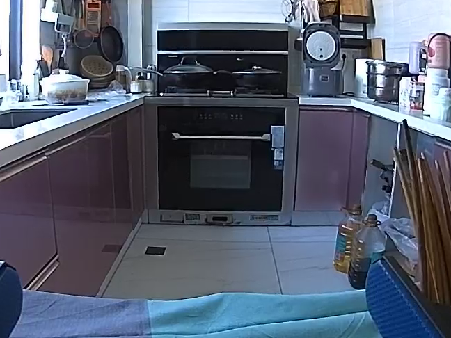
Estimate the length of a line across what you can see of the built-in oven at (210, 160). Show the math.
Physical size: about 84.2 cm
Edge pixels: (150, 160), (294, 161)
Size in pixels = sqrt((294 - 150)^2 + (161 - 160)^2) = 144 px
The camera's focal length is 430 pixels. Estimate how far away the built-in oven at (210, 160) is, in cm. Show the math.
Depth = focal length * physical size / size in pixels = 430 * 84.2 / 144 = 251.4 cm
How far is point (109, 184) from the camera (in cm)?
184.7
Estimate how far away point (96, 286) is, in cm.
160.3
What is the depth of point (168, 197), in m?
2.558
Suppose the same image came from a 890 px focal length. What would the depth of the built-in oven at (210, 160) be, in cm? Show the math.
Depth = focal length * physical size / size in pixels = 890 * 84.2 / 144 = 520.4 cm
